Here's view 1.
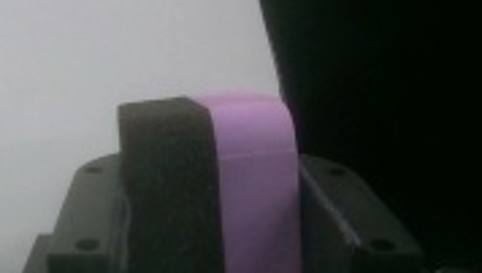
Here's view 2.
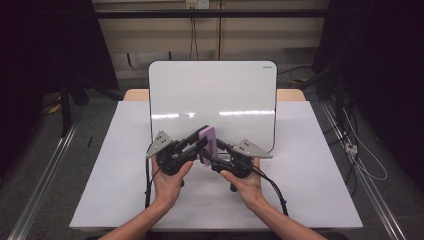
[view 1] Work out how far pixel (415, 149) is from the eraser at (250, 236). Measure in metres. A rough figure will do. 0.95
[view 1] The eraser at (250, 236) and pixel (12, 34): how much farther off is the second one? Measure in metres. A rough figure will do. 0.12
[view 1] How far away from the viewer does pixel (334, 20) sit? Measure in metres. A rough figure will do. 1.04
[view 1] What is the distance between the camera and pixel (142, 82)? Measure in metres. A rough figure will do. 0.26
